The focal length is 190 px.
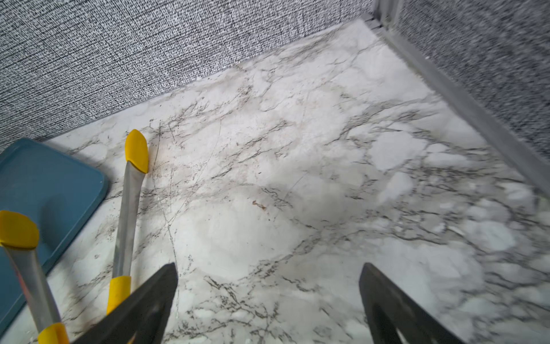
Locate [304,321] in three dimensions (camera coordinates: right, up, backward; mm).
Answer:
(29, -115, -153)

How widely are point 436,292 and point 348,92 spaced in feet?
0.70

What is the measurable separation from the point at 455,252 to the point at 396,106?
15.0 cm

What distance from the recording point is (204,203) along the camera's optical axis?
234 mm

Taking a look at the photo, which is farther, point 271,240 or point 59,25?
point 59,25

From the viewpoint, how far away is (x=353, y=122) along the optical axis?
0.23 m

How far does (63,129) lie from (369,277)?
0.61 metres

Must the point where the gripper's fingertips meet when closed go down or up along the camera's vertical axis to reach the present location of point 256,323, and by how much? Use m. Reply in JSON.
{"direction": "down", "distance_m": 0.072}

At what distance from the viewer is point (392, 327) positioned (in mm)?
79

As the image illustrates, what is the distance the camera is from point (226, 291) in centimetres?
17.9

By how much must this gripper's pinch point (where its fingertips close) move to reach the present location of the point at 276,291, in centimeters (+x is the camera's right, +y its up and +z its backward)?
(0.7, -5.1, -7.3)

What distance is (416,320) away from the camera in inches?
2.40

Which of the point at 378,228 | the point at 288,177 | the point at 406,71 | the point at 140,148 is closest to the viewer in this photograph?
the point at 378,228

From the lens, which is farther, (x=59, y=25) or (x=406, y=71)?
(x=59, y=25)

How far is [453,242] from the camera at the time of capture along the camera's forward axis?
0.499 feet

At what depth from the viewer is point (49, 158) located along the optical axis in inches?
14.77

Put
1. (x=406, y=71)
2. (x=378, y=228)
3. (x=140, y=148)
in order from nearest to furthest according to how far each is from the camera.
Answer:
1. (x=378, y=228)
2. (x=406, y=71)
3. (x=140, y=148)

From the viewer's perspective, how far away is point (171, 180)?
0.873 feet

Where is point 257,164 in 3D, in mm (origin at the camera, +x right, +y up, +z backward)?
(-13, 3, -239)

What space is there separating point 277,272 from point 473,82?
1.082 feet

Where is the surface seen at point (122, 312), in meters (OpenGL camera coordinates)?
(-0.050, -0.046, -0.066)

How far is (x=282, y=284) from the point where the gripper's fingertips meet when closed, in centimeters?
8.8

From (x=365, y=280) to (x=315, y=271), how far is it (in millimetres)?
85

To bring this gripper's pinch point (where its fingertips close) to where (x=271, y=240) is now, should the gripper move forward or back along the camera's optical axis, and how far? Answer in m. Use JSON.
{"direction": "forward", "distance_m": 0.096}

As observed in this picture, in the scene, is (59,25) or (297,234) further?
(59,25)

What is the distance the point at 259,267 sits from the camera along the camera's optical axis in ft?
0.59
